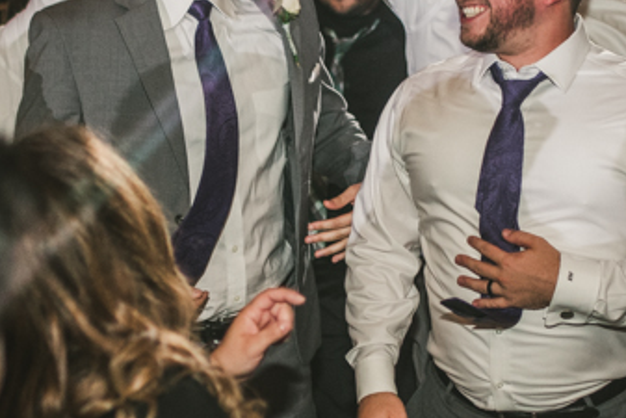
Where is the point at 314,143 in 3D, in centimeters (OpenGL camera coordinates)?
(1, 15, -263)

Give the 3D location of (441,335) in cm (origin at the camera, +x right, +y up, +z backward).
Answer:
(23, -23, -213)

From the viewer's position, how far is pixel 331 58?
339 centimetres

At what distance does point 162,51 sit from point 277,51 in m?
0.24

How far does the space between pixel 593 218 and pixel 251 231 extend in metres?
0.72

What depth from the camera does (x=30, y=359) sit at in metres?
1.08

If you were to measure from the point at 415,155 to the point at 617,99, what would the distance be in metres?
0.37

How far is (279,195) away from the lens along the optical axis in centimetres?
243

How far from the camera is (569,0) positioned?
81.2 inches

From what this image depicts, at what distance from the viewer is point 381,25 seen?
11.1ft

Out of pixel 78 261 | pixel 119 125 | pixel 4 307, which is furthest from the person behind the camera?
pixel 119 125

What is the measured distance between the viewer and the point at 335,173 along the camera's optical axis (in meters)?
2.65

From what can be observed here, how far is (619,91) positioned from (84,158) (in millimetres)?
1137

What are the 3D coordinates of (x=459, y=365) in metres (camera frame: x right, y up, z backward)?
(0.26, -0.28, -2.08)

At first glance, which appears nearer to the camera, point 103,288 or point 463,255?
point 103,288

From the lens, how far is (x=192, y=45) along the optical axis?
239cm

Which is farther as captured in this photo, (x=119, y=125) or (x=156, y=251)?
(x=119, y=125)

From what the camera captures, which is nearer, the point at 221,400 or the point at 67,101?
the point at 221,400

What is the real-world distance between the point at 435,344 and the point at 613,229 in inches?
15.7

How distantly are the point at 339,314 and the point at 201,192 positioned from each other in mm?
831

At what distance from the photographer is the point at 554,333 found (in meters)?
1.99

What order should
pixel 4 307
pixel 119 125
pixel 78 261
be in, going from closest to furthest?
pixel 4 307 < pixel 78 261 < pixel 119 125

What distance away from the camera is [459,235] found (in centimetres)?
207
